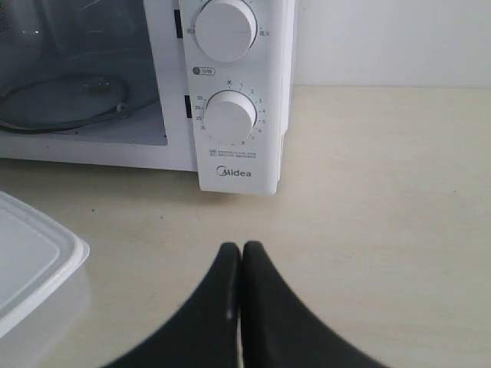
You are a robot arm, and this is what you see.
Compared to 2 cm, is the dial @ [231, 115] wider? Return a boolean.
true

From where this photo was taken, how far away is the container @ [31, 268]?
approx. 27.6 cm

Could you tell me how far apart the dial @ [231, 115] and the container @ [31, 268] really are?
approx. 19.0 cm

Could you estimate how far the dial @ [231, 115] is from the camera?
approx. 31.9 cm

